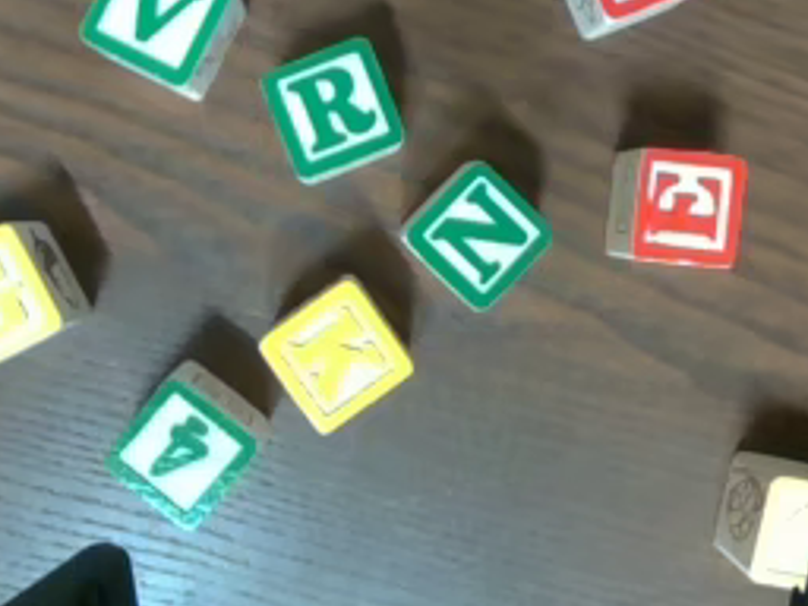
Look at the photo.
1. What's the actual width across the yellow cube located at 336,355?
About 31 mm.
